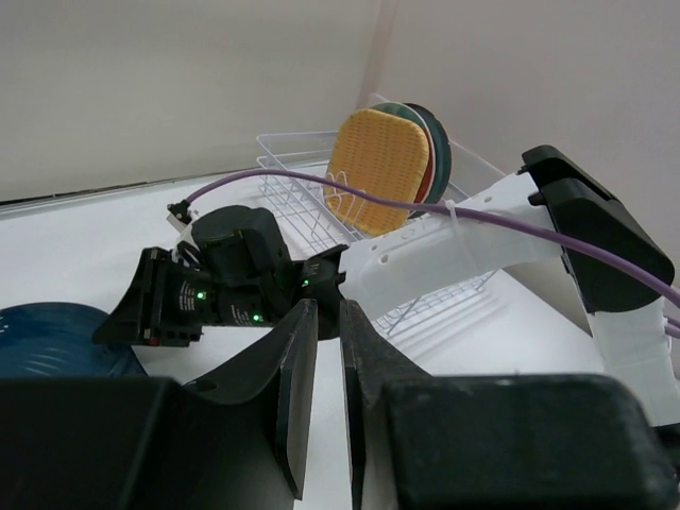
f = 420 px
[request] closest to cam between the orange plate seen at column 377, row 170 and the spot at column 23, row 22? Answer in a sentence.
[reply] I'd say the spot at column 23, row 22.
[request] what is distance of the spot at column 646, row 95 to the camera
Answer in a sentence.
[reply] It's 621 mm away.
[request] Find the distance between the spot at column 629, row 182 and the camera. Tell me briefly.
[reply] 672 mm, roughly.
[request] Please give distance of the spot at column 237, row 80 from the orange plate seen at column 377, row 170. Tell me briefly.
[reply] approx 305 mm
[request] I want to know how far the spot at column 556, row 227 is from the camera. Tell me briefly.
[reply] Close to 291 mm.
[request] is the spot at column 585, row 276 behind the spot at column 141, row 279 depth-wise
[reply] no
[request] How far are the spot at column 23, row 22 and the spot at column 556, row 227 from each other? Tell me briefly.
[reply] Close to 628 mm.
